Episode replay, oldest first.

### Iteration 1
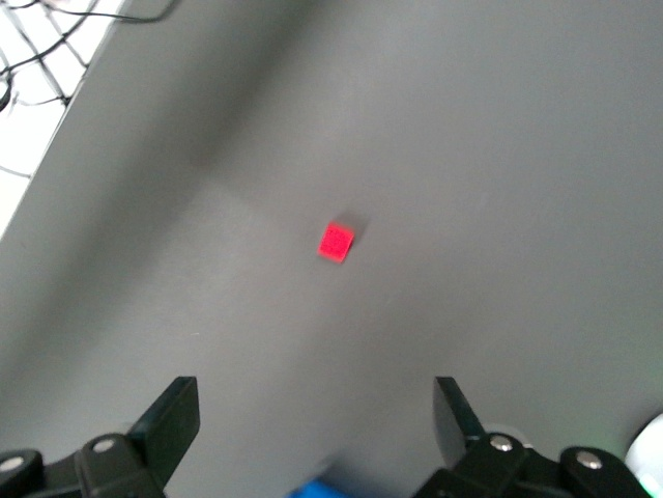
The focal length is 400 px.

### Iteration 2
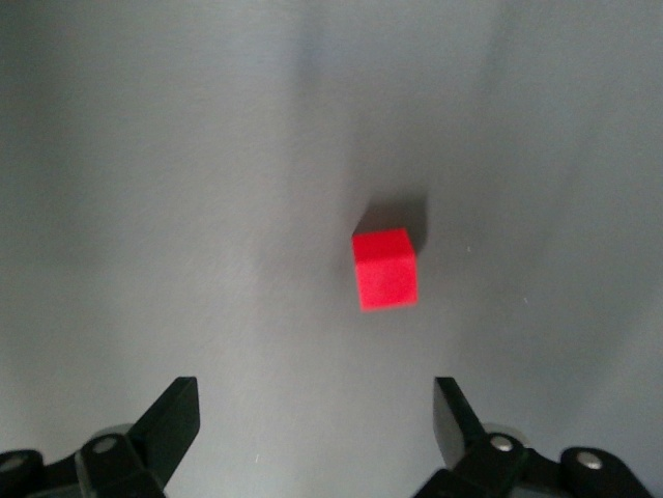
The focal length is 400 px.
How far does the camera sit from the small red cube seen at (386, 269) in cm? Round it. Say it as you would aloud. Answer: Twenty-four centimetres
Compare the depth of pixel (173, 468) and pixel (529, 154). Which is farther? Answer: Pixel (529, 154)
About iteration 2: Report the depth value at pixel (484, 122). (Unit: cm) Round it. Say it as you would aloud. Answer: Twenty-three centimetres
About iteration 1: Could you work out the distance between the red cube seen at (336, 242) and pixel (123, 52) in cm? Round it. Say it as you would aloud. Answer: Thirty-seven centimetres
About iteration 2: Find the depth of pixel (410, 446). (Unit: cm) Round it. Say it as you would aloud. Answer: Thirty-eight centimetres
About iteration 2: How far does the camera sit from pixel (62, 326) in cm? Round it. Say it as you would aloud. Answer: Thirty centimetres
